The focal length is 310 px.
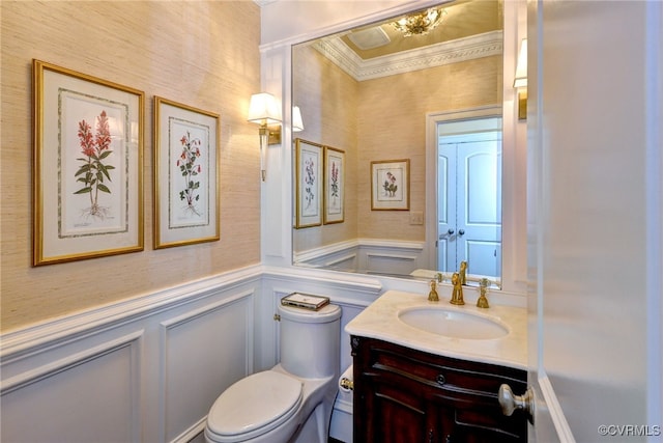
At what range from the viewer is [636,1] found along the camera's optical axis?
11.5 inches

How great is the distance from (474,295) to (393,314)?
16.4 inches

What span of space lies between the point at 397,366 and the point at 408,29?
61.7 inches

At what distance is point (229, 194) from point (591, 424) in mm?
1678

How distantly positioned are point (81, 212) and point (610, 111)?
144 centimetres

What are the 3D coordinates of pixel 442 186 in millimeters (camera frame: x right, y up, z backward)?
(546, 173, -1520)

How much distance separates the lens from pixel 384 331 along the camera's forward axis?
115 cm

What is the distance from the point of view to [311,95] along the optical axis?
1.88 meters

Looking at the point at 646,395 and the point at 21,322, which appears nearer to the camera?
the point at 646,395

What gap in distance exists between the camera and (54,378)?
106 cm

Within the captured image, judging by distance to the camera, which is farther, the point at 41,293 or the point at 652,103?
the point at 41,293

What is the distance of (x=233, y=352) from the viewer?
176 cm

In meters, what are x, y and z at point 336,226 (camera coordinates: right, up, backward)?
(0.03, -0.03, -1.86)

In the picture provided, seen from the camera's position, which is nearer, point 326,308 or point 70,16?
point 70,16

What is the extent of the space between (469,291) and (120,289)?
1493 millimetres

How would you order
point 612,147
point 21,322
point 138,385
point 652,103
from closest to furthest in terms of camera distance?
1. point 652,103
2. point 612,147
3. point 21,322
4. point 138,385

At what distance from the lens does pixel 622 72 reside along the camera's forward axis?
32 centimetres

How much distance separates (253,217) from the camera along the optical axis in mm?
1915

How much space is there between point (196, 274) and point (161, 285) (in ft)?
0.61

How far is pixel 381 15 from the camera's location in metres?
1.58

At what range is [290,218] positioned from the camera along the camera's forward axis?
6.21ft

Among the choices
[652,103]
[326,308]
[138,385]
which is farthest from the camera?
[326,308]

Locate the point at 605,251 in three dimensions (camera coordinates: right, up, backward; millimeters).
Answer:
(312, -34, -353)
